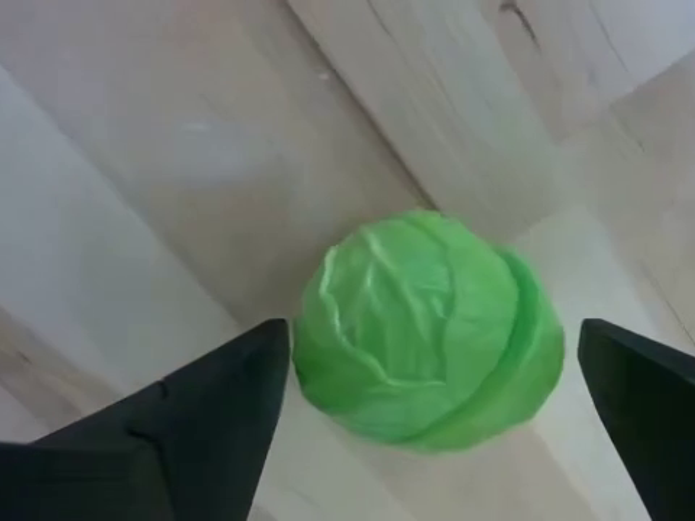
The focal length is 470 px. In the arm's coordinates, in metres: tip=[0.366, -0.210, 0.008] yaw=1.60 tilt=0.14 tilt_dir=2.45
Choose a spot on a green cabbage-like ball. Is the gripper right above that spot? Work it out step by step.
Green cabbage-like ball: pixel (427, 332)
Spot straight below the gripper: (449, 342)
Offset right in the image: about -0.008 m
Offset up in the image: about 0.011 m
Image right, in the arm's axes = (cos(yaw), sin(yaw)) = (cos(1.60), sin(1.60)) = (-0.029, 1.000)
Image up, in the arm's axes = (-sin(yaw), cos(yaw)) = (-1.000, -0.029)
Move = offset right * image right + offset up * image up = -0.008 * (-0.029, 1.000) + 0.011 * (-1.000, -0.029) = (-0.011, -0.008) m
Target = tip + move = (0.366, -0.210) + (-0.011, -0.008) = (0.355, -0.218) m
Distance to move = sqrt((-0.011)^2 + (-0.008)^2) = 0.014 m
Lined up (within 0.02 m)? 0.014 < 0.02, so yes
